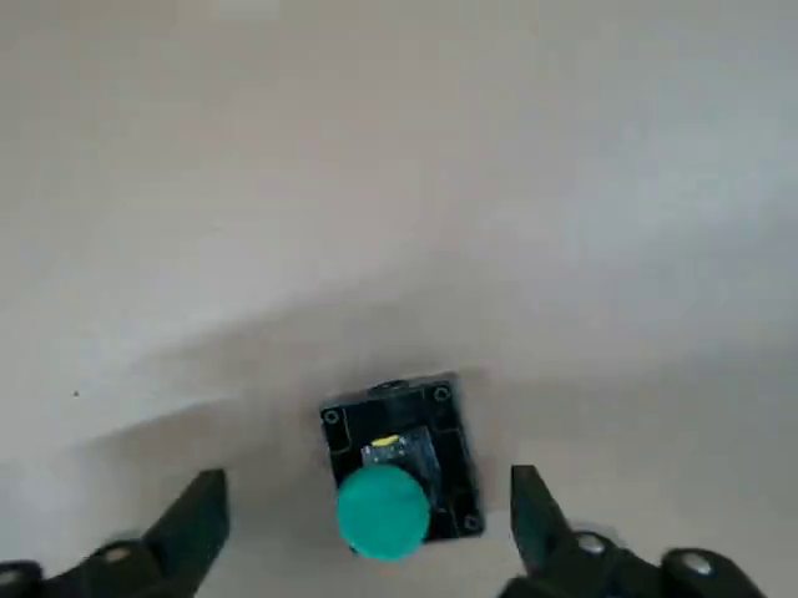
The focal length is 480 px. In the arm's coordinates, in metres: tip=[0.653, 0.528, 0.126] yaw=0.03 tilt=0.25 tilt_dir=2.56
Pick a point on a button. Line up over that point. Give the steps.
Button: pixel (395, 480)
Where the gripper would land: (418, 416)
Error right in the picture ≈ -0.004 m
Error up in the picture ≈ -0.020 m
Picture right, in the arm's axes = (cos(yaw), sin(yaw)) = (cos(0.03), sin(0.03)) = (1.000, 0.030)
Picture up, in the arm's axes = (-sin(yaw), cos(yaw)) = (-0.030, 1.000)
Move = error right × picture right + error up × picture up = -0.004 × (1.000, 0.030) + (-0.020) × (-0.030, 1.000) = (-0.003, -0.020) m
New position = tip + move = (0.653, 0.528) + (-0.003, -0.020) = (0.650, 0.508) m
Distance to move = √((-0.003)² + (-0.020)²) = 0.02022 m
Lined up before moving (within 0.02 m)? 0.02022 ≥ 0.02, so no
